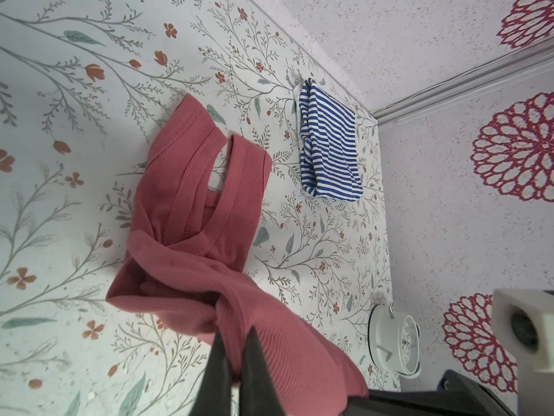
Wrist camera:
> Which of point <82, 397> and point <252, 182> is at the greater distance from the camera?
point <252, 182>
> Which of point <368, 253> and point <62, 155> is at the greater distance from the camera?
point <368, 253>
> Which of point <255, 114> and point <90, 144> is at the greater distance from the camera?
point <255, 114>
> How far away from the viewer does point <325, 85> sit (m)?
approx. 0.496 m
